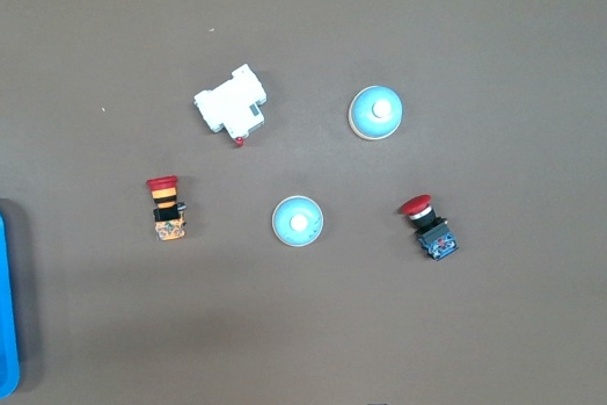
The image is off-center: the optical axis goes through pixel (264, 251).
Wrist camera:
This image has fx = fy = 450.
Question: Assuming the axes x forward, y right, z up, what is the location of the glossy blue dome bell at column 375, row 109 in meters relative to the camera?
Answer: 0.522, 0.130, 0.165

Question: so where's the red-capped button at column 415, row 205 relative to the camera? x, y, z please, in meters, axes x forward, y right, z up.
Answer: 0.541, 0.182, 0.055

